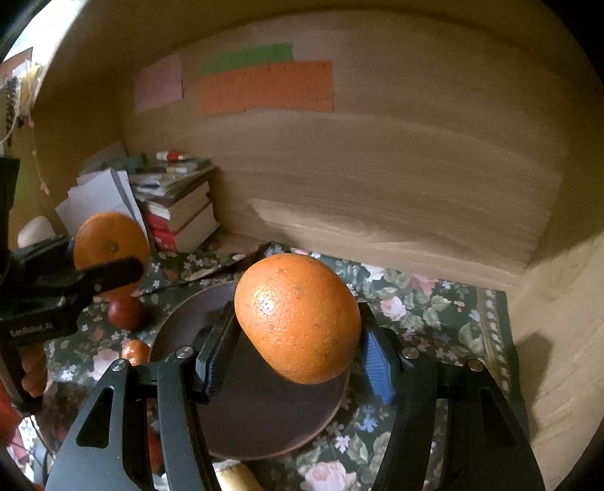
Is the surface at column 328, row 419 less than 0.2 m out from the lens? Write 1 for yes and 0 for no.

1

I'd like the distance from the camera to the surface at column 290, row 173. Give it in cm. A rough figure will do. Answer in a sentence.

The z-distance from the camera to the surface at column 290, row 173 is 30 cm.

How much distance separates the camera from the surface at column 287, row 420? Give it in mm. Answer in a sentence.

From the viewpoint of this photo, the surface at column 287, row 420 is 157 mm away.

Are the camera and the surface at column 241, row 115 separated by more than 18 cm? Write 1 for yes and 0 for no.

1

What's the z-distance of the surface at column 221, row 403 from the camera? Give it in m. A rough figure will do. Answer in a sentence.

The distance between the lens and the surface at column 221, row 403 is 0.17 m.

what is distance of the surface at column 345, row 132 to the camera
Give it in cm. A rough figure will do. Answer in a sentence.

Measured from the camera, the surface at column 345, row 132 is 24 cm away.

